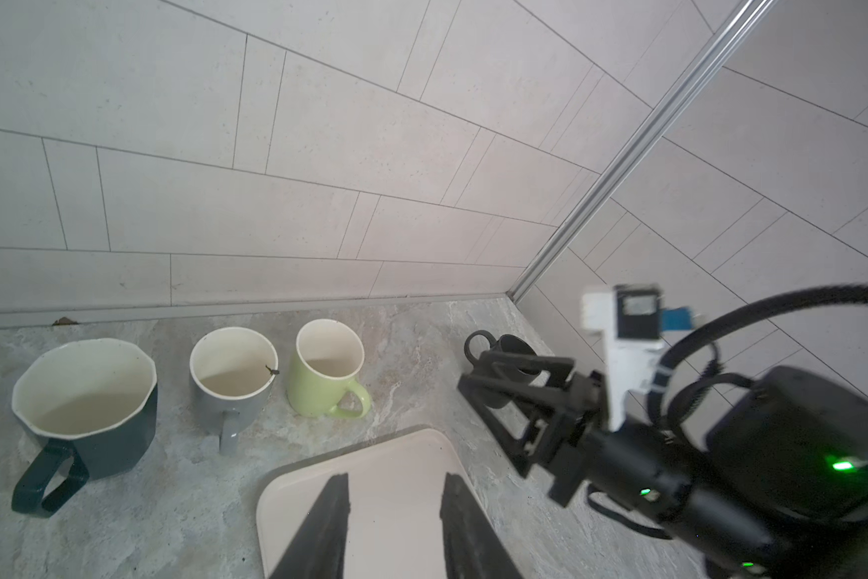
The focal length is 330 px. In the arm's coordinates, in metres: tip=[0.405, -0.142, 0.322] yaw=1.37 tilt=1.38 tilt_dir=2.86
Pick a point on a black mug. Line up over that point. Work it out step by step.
Black mug: pixel (87, 390)
Going straight down, the gripper lands: below the image
Offset right in the image ≈ -0.191 m
Offset up in the image ≈ 0.144 m
Image right, in the arm's axes = (cos(yaw), sin(yaw)) = (cos(1.37), sin(1.37)) = (0.199, 0.980)
Image up, in the arm's axes = (-sin(yaw), cos(yaw)) = (-0.980, 0.199)
Move = offset right × image right + offset up × image up = -0.191 × (0.199, 0.980) + 0.144 × (-0.980, 0.199) = (-0.179, -0.159) m
Target = tip + move = (0.405, -0.142) + (-0.179, -0.159) = (0.226, -0.301) m
Length of the move = √((-0.179)² + (-0.159)²) = 0.239 m
Already lined up (within 0.02 m)? 0.239 ≥ 0.02, so no
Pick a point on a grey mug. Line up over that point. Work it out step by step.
Grey mug: pixel (233, 361)
Going straight down, the gripper lands: below the image
Offset right in the image ≈ -0.091 m
Offset up in the image ≈ 0.216 m
Image right, in the arm's axes = (cos(yaw), sin(yaw)) = (cos(1.37), sin(1.37)) = (0.199, 0.980)
Image up, in the arm's axes = (-sin(yaw), cos(yaw)) = (-0.980, 0.199)
Move = offset right × image right + offset up × image up = -0.091 × (0.199, 0.980) + 0.216 × (-0.980, 0.199) = (-0.230, -0.046) m
Target = tip + move = (0.405, -0.142) + (-0.230, -0.046) = (0.175, -0.188) m
Length of the move = √((-0.230)² + (-0.046)²) = 0.235 m
Already lined up (within 0.02 m)? 0.235 ≥ 0.02, so no
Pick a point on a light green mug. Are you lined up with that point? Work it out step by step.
Light green mug: pixel (329, 349)
Going straight down, the gripper lands: below the image
Offset right in the image ≈ 0.013 m
Offset up in the image ≈ 0.264 m
Image right, in the arm's axes = (cos(yaw), sin(yaw)) = (cos(1.37), sin(1.37)) = (0.199, 0.980)
Image up, in the arm's axes = (-sin(yaw), cos(yaw)) = (-0.980, 0.199)
Move = offset right × image right + offset up × image up = 0.013 × (0.199, 0.980) + 0.264 × (-0.980, 0.199) = (-0.256, 0.065) m
Target = tip + move = (0.405, -0.142) + (-0.256, 0.065) = (0.149, -0.077) m
Length of the move = √((-0.256)² + 0.065²) = 0.264 m
Lined up (within 0.02 m)? 0.264 ≥ 0.02, so no
